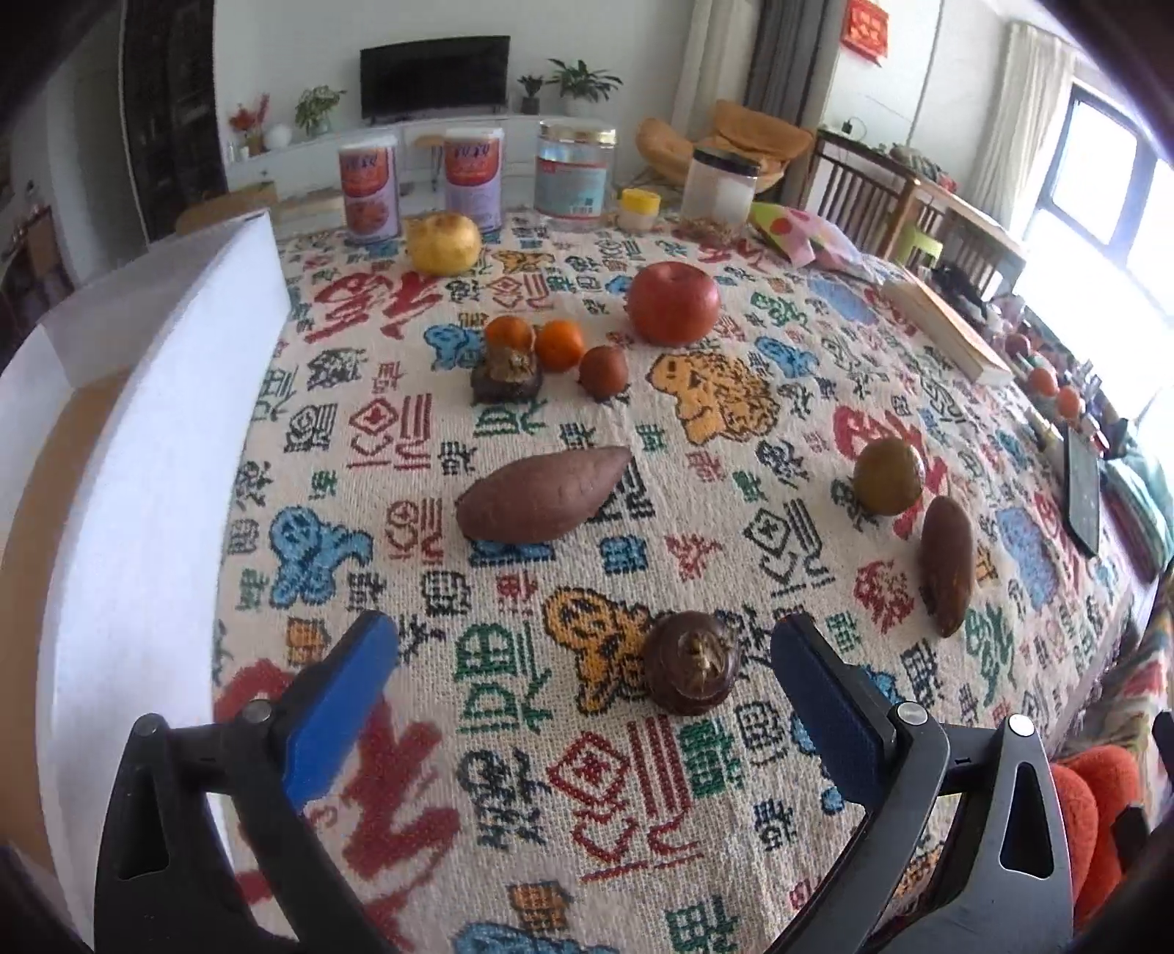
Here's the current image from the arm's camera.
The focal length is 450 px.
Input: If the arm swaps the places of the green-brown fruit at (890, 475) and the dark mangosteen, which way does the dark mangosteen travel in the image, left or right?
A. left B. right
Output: B
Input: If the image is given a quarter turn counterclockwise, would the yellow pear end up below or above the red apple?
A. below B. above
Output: A
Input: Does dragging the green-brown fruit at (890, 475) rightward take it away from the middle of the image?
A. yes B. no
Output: A
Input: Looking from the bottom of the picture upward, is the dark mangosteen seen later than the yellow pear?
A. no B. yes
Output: A
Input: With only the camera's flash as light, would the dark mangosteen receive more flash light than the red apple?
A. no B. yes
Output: B
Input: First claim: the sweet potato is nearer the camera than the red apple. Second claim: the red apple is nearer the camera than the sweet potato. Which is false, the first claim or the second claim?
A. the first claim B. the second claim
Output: B
